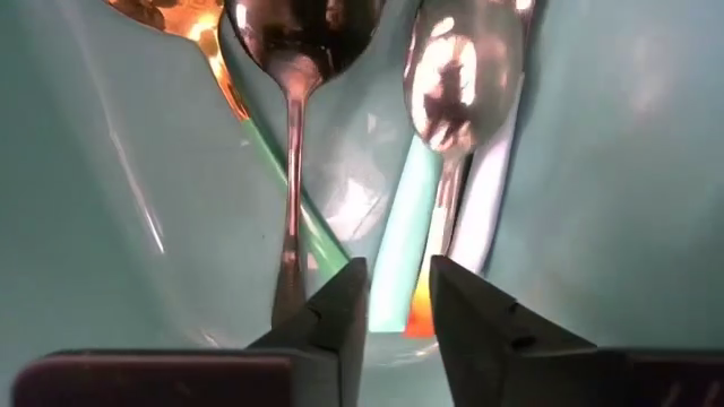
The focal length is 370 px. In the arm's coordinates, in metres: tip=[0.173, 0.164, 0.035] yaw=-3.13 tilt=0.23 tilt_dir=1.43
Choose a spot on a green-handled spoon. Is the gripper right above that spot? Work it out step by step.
Green-handled spoon: at (404, 243)
Where the gripper would land: (394, 195)
Error right in the image ≈ 0.004 m
Error up in the image ≈ -0.019 m
Image right, in the arm's axes = (cos(yaw), sin(yaw)) = (cos(-3.13), sin(-3.13)) = (-1.000, -0.012)
Image up, in the arm's axes = (-sin(yaw), cos(yaw)) = (0.012, -1.000)
Move = error right * image right + error up * image up = 0.004 * (-1.000, -0.012) + (-0.019) * (0.012, -1.000) = (-0.004, 0.019) m
New position = tip + move = (0.173, 0.164) + (-0.004, 0.019) = (0.169, 0.183) m
Length of the move = sqrt((-0.004)^2 + 0.019^2) = 0.019 m
Lined up (within 0.02 m)? 0.019 < 0.02, so yes
